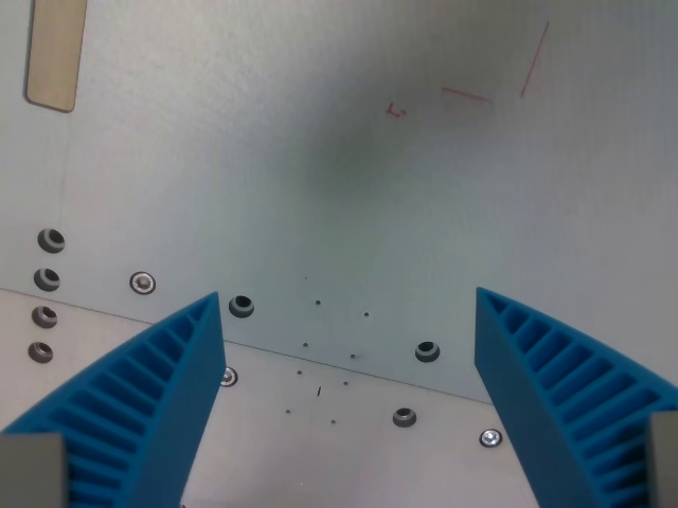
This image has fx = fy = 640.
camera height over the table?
The camera is at 41.3 centimetres.
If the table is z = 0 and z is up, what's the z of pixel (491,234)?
It's 0.0 centimetres up.
